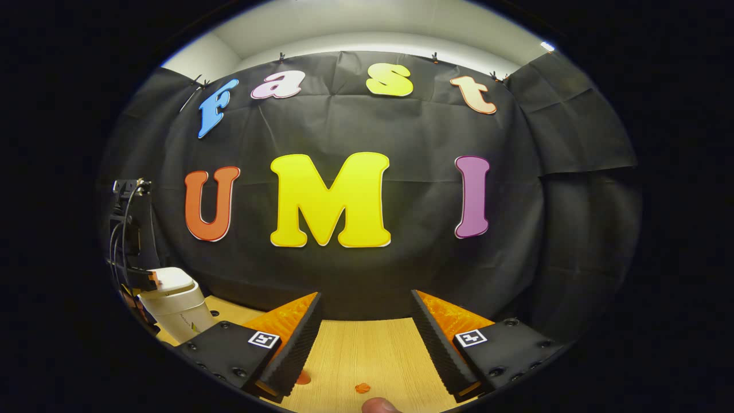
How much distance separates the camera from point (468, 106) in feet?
1.804

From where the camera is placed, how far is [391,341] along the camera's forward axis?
0.434 meters

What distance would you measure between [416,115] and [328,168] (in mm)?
371

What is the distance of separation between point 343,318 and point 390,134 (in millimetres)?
711

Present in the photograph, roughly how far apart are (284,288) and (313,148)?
0.497m

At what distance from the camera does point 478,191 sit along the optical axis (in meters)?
0.518

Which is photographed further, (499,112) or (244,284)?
(499,112)

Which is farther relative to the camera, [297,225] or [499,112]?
[499,112]

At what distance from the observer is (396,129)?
0.522 m

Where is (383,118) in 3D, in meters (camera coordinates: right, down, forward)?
(0.050, -0.346, 0.523)

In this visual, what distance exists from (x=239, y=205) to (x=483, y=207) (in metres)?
0.782

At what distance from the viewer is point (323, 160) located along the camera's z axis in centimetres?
49.1

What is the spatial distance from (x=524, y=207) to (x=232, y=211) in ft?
3.461

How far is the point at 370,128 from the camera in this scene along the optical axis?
51.4 cm

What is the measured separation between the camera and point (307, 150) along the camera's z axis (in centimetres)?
48.9

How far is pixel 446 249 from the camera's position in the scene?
51.7 cm

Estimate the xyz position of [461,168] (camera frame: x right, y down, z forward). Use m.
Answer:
(0.298, -0.160, 0.517)

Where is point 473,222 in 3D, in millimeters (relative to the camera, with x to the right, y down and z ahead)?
(336, 37, 516)

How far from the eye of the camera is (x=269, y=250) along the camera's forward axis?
480mm

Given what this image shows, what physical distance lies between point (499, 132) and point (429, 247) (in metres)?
0.611

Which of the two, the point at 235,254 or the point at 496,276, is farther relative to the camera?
the point at 496,276
